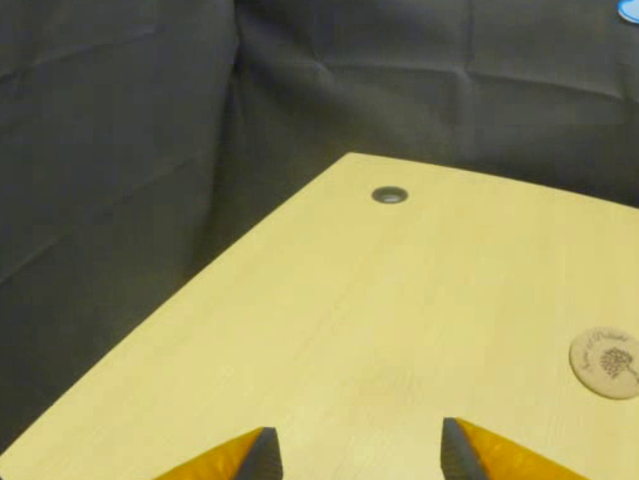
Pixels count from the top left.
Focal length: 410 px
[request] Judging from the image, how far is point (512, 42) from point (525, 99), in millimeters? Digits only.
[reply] 144
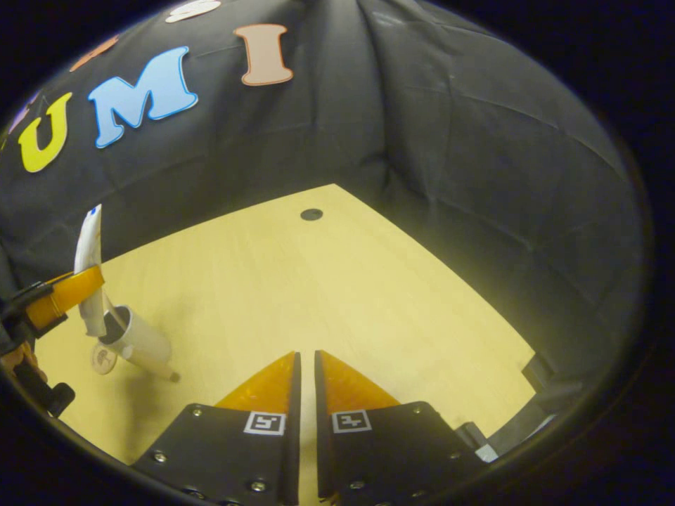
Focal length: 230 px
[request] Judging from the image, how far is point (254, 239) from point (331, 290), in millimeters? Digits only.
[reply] 233
